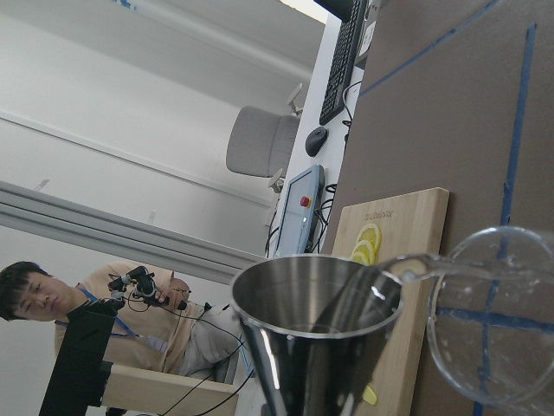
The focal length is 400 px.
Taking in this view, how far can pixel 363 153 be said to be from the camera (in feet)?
2.370

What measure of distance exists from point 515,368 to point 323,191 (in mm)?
944

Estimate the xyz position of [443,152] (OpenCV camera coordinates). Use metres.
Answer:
(0.211, -0.073, 0.511)

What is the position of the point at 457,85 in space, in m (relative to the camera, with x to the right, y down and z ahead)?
(0.236, -0.163, 0.527)

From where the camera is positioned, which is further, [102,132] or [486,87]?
[102,132]

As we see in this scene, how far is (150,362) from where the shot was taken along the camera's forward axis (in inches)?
65.25

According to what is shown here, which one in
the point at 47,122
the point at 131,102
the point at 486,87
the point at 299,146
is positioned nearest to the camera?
the point at 486,87

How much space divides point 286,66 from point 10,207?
224.6 centimetres

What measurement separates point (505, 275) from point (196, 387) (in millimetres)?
1233

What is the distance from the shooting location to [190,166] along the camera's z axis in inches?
104.27

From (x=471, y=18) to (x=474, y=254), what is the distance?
50.2 cm

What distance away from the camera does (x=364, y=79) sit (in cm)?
81.6

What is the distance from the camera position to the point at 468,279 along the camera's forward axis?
180mm

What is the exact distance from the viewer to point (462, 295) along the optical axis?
0.178m

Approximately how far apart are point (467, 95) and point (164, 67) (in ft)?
8.301

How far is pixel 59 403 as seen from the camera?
3.660 feet

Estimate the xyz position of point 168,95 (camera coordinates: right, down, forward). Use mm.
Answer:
(-723, -758, 2669)

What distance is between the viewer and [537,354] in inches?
7.04

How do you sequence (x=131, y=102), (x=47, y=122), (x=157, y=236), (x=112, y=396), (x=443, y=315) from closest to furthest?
(x=443, y=315)
(x=157, y=236)
(x=112, y=396)
(x=47, y=122)
(x=131, y=102)

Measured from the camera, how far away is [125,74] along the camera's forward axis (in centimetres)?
259.4

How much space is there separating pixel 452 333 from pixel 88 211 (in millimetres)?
575

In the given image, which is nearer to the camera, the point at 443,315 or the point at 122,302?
the point at 443,315

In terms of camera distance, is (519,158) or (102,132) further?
(102,132)
